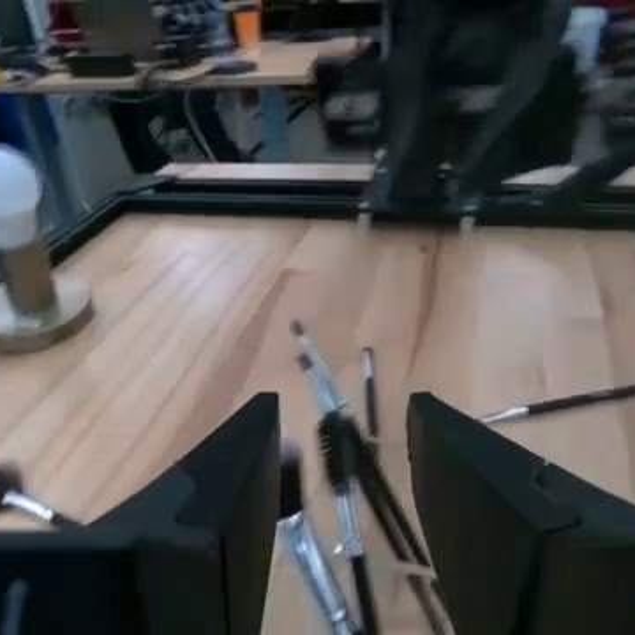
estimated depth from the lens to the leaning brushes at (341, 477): 0.21m
